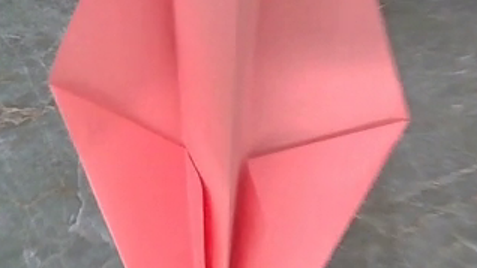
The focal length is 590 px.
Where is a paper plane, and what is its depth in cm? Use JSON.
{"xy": [269, 54], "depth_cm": 17.8}
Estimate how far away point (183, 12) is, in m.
0.17
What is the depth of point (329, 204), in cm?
18.5
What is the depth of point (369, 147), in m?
0.18
